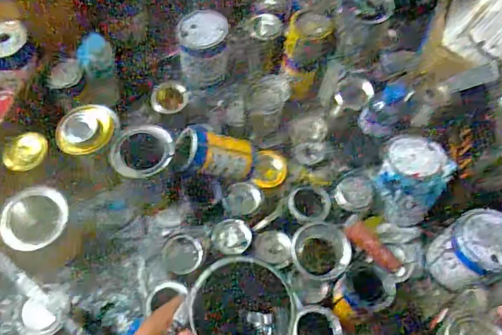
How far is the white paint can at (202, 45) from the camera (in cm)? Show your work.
Opposite edges: (202, 10), (202, 89)
True size ~ 17.2 cm
Apparent size = 89 - 10 = 79 px
Focal length ~ 460 px
Distance from the camera = focal length * true size / apparent size = 460 * 17.2 / 79 = 100.2 cm
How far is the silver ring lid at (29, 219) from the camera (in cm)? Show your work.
Opposite edges: (0, 219), (68, 219)
True size ~ 11.6 cm
Apparent size = 68 - 0 = 68 px
Distance from the camera = focal length * true size / apparent size = 460 * 11.6 / 68 = 78.5 cm
